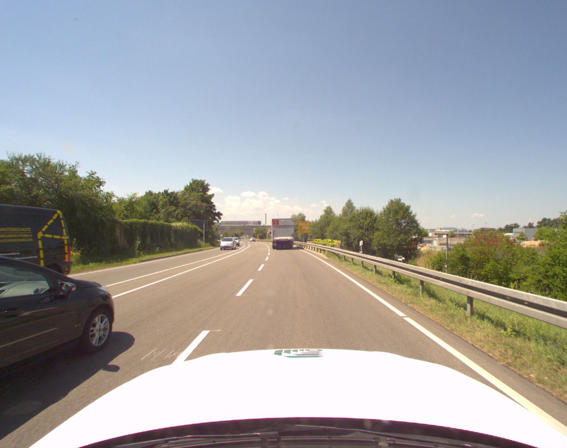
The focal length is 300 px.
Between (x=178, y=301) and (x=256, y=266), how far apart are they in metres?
8.34

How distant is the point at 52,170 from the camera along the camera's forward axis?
20.1 meters

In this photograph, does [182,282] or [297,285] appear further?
[182,282]

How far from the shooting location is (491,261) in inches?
789

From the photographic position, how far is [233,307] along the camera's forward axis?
654 cm

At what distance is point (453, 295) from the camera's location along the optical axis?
6274 mm

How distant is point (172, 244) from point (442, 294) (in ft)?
105

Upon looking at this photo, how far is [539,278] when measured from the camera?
15694mm

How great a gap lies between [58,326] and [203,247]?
37.2 m

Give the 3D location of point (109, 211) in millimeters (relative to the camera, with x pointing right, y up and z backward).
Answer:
(-12886, 855, -22708)

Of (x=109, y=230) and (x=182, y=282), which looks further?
(x=109, y=230)

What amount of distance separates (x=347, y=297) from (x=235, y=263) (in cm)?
1110

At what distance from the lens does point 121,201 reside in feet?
125

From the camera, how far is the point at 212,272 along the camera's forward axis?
517 inches

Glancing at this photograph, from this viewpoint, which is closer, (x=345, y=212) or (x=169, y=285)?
(x=169, y=285)

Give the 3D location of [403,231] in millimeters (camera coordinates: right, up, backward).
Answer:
(14669, -981, -35996)

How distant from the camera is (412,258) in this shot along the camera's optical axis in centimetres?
3385

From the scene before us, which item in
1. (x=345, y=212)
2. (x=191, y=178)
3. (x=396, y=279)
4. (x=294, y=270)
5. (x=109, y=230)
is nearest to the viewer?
(x=396, y=279)

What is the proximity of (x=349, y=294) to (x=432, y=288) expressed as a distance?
6.56 ft

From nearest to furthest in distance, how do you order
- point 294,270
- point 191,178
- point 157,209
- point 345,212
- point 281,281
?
point 281,281
point 294,270
point 157,209
point 191,178
point 345,212

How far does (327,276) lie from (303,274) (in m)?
1.09

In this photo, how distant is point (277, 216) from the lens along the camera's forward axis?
112ft

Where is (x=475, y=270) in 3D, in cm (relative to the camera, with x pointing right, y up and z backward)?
(1405, -340, -2127)
